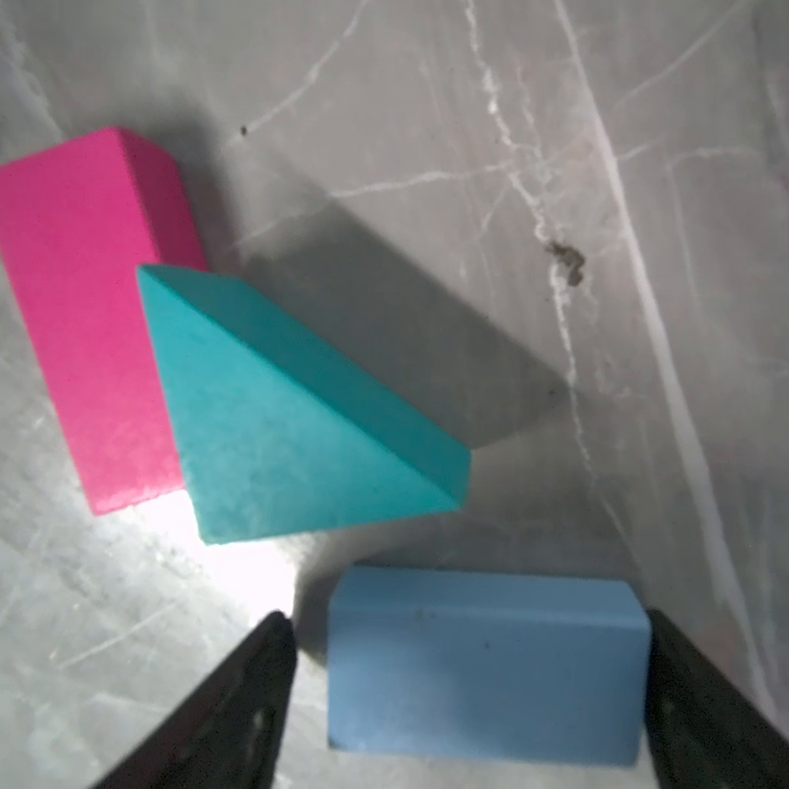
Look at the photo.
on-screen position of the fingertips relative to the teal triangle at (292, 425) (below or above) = below
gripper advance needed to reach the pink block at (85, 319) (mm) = 11
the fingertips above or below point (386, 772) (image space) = above
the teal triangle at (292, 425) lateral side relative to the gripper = left
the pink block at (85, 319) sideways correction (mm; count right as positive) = -66
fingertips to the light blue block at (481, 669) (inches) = 0.6
